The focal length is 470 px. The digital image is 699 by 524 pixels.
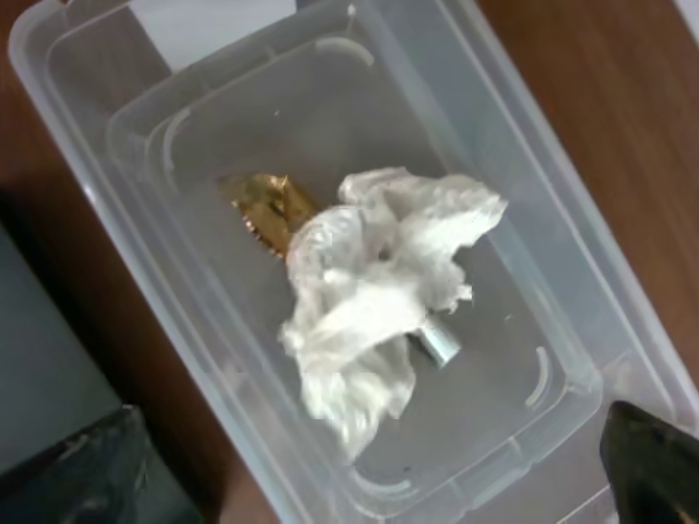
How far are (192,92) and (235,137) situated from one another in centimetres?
3.7

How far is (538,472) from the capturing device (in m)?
0.309

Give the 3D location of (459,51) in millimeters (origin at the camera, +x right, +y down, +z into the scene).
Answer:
(62, -118, 261)

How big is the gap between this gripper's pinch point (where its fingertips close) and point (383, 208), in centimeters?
18.6

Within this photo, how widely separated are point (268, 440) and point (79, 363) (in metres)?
0.123

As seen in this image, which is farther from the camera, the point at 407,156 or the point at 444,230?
the point at 407,156

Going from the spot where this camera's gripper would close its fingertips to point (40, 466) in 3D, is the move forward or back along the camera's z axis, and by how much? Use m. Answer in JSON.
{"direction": "back", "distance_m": 0.024}

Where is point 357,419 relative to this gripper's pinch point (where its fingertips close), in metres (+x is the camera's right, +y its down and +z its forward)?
(0.000, 0.058, 0.181)

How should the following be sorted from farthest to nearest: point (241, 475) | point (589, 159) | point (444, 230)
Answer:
point (589, 159)
point (241, 475)
point (444, 230)

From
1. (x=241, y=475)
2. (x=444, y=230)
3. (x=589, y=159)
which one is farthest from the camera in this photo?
(x=589, y=159)

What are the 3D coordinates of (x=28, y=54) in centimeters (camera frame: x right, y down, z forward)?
(-13.5, -8.8, 20.8)

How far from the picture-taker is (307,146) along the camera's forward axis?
0.310 meters

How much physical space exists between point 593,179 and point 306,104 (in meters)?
0.208

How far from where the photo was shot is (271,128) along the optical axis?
1.016ft

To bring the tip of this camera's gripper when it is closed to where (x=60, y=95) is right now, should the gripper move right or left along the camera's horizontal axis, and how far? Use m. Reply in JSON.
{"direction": "left", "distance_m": 0.129}

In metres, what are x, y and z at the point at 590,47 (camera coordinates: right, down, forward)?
(0.176, -0.158, 0.333)

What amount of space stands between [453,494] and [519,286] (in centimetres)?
14.4

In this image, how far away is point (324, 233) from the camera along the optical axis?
0.262m

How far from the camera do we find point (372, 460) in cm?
29.9

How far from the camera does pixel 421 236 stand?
0.267 metres

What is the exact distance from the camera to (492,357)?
31.0cm

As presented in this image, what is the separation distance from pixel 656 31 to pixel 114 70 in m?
0.368

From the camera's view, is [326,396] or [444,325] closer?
[326,396]

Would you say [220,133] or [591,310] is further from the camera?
[220,133]

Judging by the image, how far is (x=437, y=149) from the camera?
318 mm

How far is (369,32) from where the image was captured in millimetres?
321

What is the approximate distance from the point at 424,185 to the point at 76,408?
0.247 m
